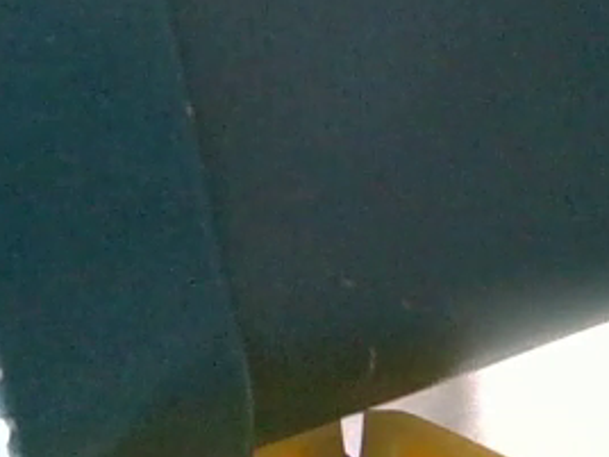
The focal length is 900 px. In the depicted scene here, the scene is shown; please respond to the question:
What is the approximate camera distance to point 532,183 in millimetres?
68

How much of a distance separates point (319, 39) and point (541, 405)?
94 mm

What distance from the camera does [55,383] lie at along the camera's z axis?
2.27 inches

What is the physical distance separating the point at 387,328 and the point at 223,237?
14mm

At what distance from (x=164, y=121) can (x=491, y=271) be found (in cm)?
2.7

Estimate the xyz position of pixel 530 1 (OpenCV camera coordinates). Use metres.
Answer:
(0.017, -0.017, 0.066)

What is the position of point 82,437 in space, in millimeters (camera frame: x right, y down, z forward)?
(-14, 13, 59)

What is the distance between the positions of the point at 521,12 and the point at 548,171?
1.2 cm

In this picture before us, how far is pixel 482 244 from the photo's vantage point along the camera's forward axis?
0.07 m

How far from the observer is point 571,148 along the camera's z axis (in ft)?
0.23

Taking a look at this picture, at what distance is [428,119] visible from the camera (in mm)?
65

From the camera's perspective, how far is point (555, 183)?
6.9 centimetres

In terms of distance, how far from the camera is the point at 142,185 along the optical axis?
57 millimetres

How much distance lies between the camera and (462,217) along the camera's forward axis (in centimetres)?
6.6

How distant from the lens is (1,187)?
5.4 centimetres

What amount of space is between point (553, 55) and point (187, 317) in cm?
3.4

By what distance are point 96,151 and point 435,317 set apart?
28 millimetres

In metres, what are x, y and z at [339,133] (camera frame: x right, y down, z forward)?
(0.003, -0.007, 0.063)
